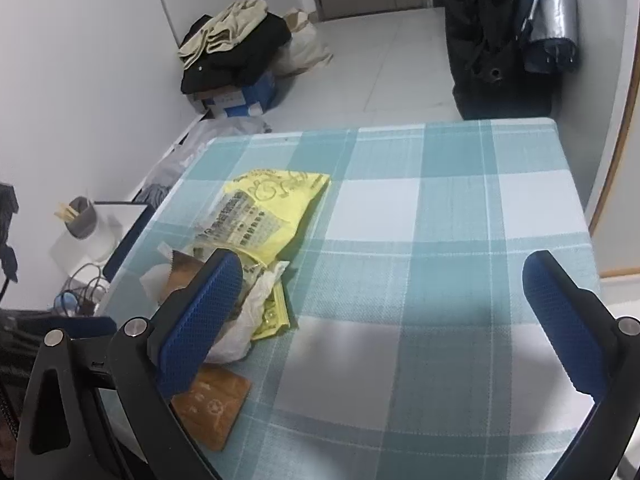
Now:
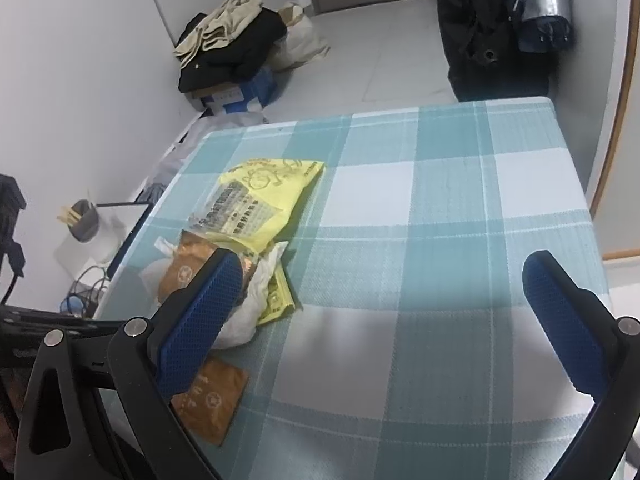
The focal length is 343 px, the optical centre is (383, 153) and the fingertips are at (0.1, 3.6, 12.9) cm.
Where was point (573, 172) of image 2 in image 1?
[573, 193]
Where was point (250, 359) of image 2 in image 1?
[253, 369]
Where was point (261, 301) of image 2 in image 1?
[256, 318]
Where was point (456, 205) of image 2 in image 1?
[460, 223]
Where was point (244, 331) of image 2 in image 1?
[238, 348]
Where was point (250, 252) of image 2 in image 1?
[258, 264]
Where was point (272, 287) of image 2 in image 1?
[269, 304]
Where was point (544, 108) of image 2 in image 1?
[548, 130]
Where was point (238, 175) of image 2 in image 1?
[243, 185]
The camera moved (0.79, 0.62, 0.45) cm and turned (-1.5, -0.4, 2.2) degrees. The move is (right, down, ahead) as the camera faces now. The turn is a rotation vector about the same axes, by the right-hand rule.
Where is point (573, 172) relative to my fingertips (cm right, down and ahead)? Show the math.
Match in image 1: (573, 193)
Lens distortion: too large to triangulate
Estimated depth ≈ 24.7 cm
Right of the camera ≈ 15.3 cm
Down from the camera ≈ 1.5 cm
From the fingertips = (right, down, depth) − fingertips = (15.3, 1.5, 24.7) − (0.1, 3.6, 12.9) = (15.2, -2.1, 11.8) cm
Between the fingers? no
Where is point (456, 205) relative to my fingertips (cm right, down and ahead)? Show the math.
Match in image 1: (460, 223)
Lens distortion: small
With the camera's turn undone = (460, 223) rotated by (1.5, 0.4, -2.2) degrees = (465, 211)
Parallax in x = 465 − 456 = 9 px, too small to triangulate
Estimated depth ≈ 25.6 cm
Right of the camera ≈ 5.6 cm
Down from the camera ≈ 3.9 cm
From the fingertips = (right, down, depth) − fingertips = (5.6, 3.9, 25.6) − (0.1, 3.6, 12.9) = (5.5, 0.3, 12.7) cm
Between the fingers? no
